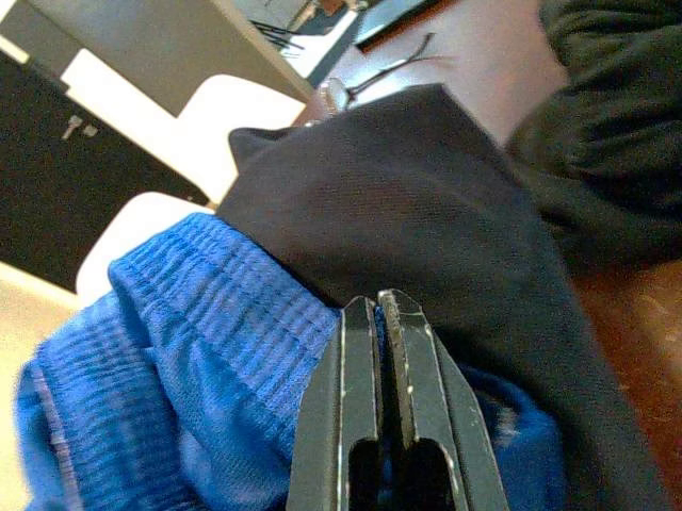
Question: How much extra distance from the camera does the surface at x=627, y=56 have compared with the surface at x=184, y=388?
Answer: 45 mm

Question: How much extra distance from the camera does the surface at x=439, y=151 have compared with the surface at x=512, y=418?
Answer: 38 mm

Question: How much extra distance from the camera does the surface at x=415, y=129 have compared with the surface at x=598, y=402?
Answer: 30 mm

